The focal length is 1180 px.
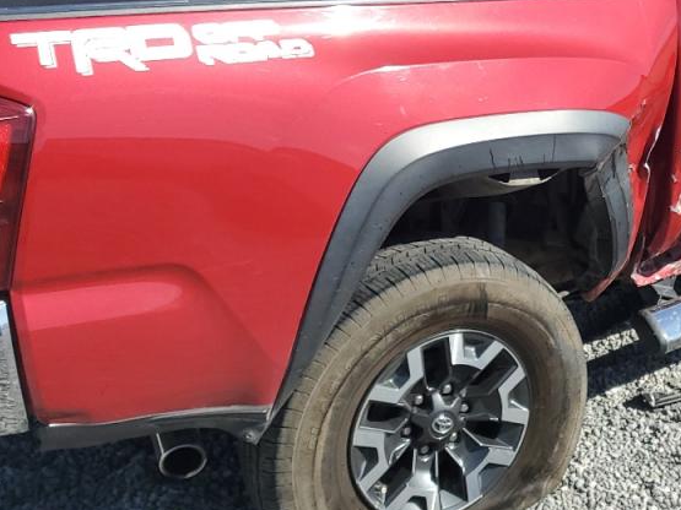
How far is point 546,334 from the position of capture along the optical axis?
9.75 feet

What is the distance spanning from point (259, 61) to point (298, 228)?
0.37 m

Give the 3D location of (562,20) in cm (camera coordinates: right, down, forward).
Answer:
(54, -57, 281)

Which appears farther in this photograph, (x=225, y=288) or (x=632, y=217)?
(x=632, y=217)

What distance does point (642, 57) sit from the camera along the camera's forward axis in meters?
2.95

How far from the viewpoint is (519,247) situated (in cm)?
338

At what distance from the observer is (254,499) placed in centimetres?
293

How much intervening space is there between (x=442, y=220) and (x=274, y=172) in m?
0.85

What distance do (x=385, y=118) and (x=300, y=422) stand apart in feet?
2.39

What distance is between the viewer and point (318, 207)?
8.40 feet

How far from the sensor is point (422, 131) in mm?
2647

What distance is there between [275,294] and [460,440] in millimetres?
729

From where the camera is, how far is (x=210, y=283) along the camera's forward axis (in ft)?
8.29

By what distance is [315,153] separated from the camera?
2519mm

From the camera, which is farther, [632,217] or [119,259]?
[632,217]

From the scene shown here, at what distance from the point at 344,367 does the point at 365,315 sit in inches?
5.1

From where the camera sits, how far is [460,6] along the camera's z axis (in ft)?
8.82

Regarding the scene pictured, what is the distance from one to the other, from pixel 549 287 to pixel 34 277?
130 centimetres

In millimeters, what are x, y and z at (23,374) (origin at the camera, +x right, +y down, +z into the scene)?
(-616, 231, 2471)

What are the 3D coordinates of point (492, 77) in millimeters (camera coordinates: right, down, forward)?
(356, -417, 2739)

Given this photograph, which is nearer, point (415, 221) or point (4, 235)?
point (4, 235)

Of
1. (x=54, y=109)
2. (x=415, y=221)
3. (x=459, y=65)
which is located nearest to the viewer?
(x=54, y=109)

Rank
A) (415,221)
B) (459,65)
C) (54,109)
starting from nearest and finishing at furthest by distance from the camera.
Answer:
(54,109) < (459,65) < (415,221)
